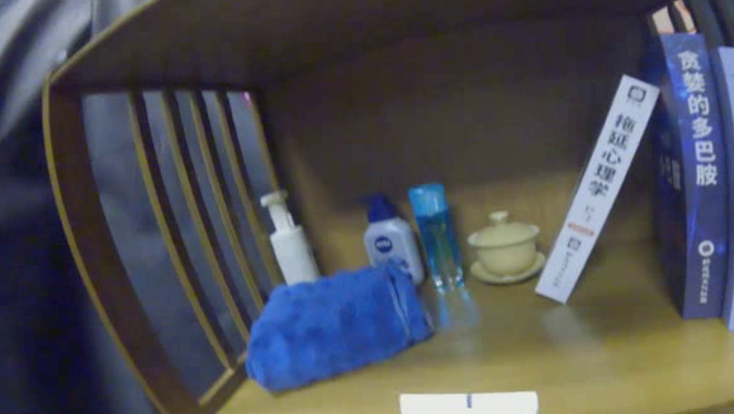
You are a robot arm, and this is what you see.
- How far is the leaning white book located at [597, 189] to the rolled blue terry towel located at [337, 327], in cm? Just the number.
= 26.2
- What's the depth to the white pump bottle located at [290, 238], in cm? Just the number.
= 50.9
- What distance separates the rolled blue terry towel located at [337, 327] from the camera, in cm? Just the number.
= 34.3
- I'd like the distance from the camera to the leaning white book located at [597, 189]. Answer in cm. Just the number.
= 31.8
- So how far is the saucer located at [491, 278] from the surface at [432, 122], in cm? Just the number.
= 23.7
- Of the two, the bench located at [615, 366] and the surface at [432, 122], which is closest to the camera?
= bench located at [615, 366]
